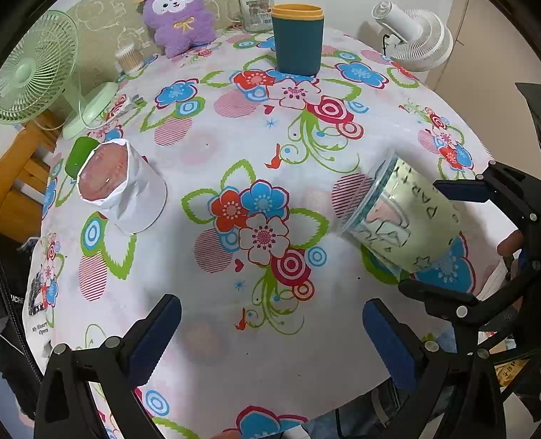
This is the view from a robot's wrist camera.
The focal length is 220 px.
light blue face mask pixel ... Light blue face mask not visible
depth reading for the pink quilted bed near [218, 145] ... Can't see any pink quilted bed
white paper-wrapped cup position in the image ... [122, 189]
